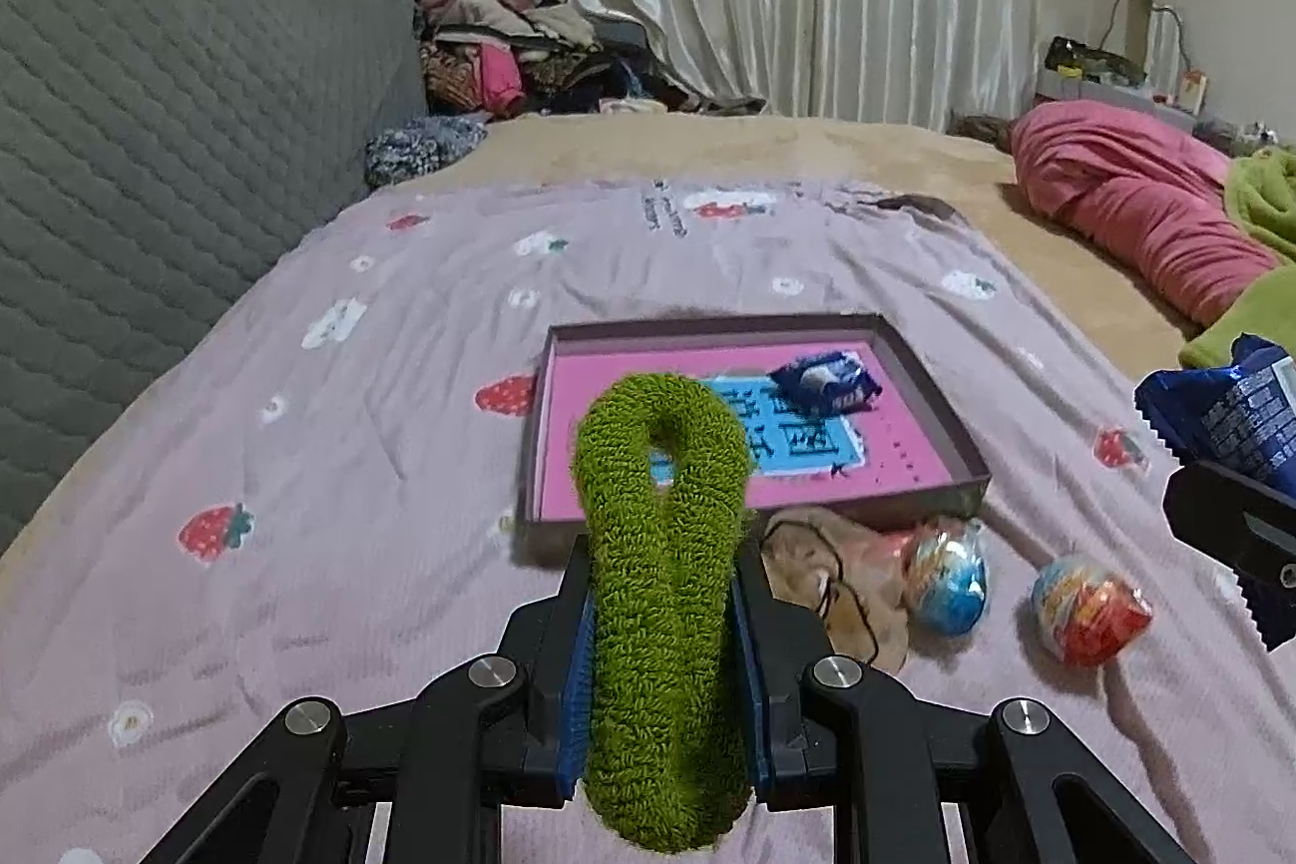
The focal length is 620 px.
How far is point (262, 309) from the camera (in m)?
0.599
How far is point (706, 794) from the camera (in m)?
0.087
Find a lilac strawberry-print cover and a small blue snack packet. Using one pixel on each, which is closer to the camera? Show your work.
Lilac strawberry-print cover: pixel (333, 461), depth ≈ 41.3 cm
Small blue snack packet: pixel (827, 386), depth ≈ 46.1 cm
Compare the depths: 41.3 < 46.1
Closer: lilac strawberry-print cover
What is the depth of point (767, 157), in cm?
117.9
